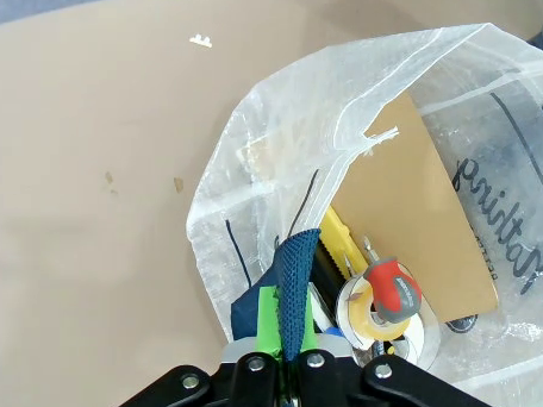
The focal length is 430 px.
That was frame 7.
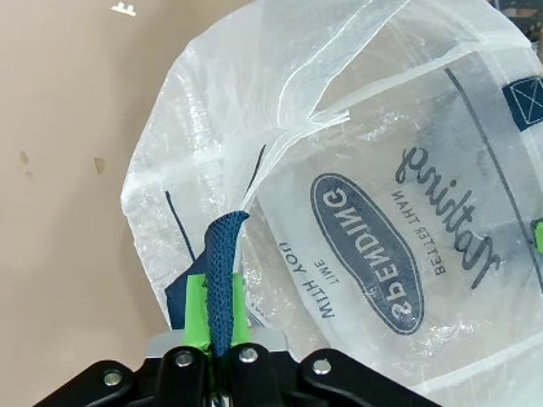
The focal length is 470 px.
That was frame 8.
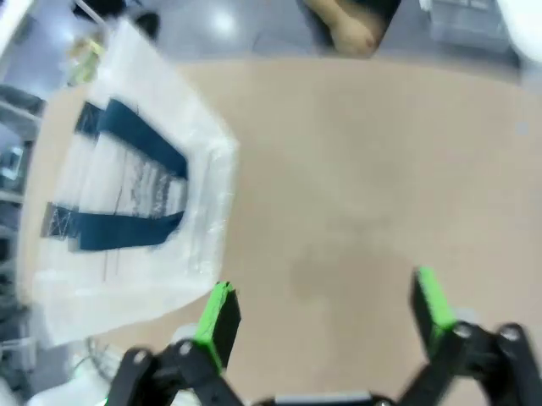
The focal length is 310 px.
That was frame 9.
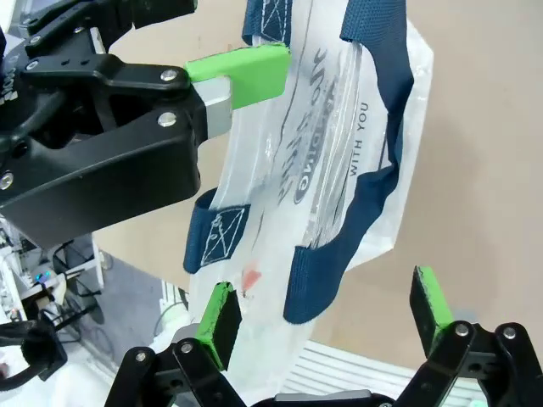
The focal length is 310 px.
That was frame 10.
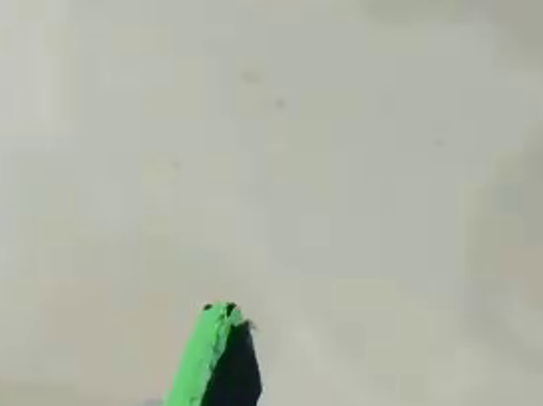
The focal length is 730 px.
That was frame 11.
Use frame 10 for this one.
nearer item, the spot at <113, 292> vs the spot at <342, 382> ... The spot at <342, 382>.
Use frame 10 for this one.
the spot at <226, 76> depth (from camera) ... 10 cm.
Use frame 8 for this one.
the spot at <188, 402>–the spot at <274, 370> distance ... 2 cm.
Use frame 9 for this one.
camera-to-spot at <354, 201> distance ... 43 cm.
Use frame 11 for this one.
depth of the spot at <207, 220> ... 42 cm.
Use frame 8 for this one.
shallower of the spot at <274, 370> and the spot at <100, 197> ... The spot at <274, 370>.
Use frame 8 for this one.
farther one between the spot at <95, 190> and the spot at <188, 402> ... The spot at <95, 190>.
